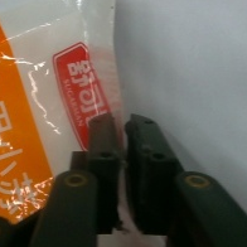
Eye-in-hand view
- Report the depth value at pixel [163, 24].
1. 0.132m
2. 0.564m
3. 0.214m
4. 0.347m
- 1
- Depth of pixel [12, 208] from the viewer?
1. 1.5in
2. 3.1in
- 2
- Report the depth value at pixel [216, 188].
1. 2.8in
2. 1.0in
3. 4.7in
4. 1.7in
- 1
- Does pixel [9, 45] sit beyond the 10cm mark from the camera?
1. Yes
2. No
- 2
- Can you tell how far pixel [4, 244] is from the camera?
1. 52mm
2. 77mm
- 1
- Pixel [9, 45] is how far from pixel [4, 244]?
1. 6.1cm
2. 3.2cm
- 1
